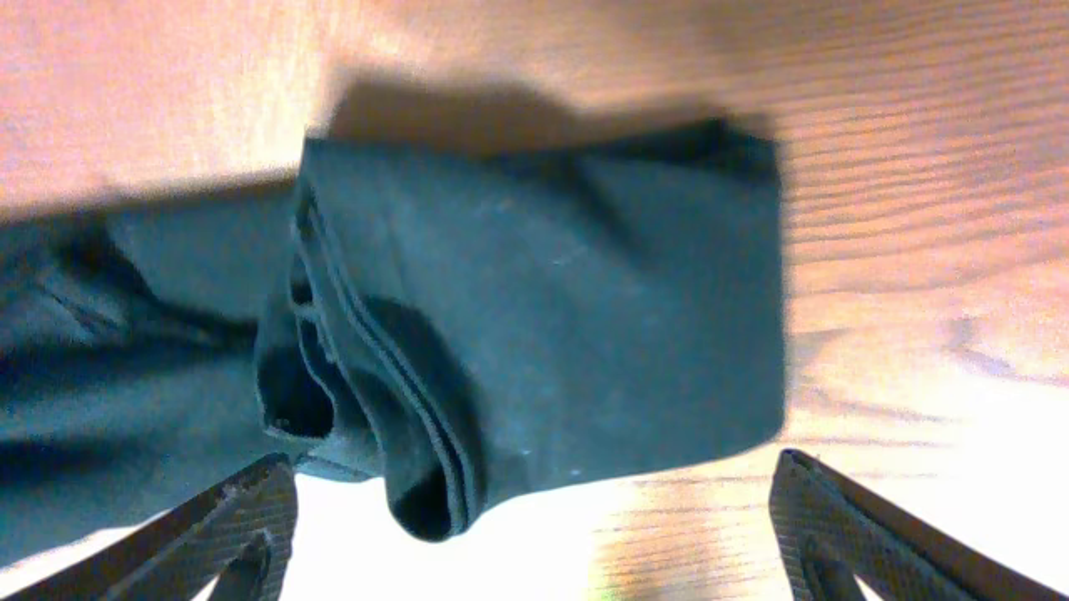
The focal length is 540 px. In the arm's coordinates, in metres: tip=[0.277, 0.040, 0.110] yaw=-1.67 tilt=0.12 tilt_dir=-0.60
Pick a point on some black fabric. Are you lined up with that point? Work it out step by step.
Black fabric: at (491, 324)
Where the gripper would land: (514, 318)
Gap right in the picture: about -0.007 m
Gap up in the picture: about -0.003 m
Picture right, in the arm's axes = (cos(yaw), sin(yaw)) = (cos(-1.67), sin(-1.67)) = (-0.099, -0.995)
Picture up, in the arm's axes = (-sin(yaw), cos(yaw)) = (0.995, -0.099)
Move = gap right * picture right + gap up * picture up = -0.007 * (-0.099, -0.995) + (-0.003) * (0.995, -0.099) = (-0.002, 0.007) m
Target = tip + move = (0.277, 0.040) + (-0.002, 0.007) = (0.275, 0.047) m
Distance to move = sqrt((-0.002)^2 + 0.007^2) = 0.007 m
Lined up (within 0.02 m)? 0.007 < 0.02, so yes
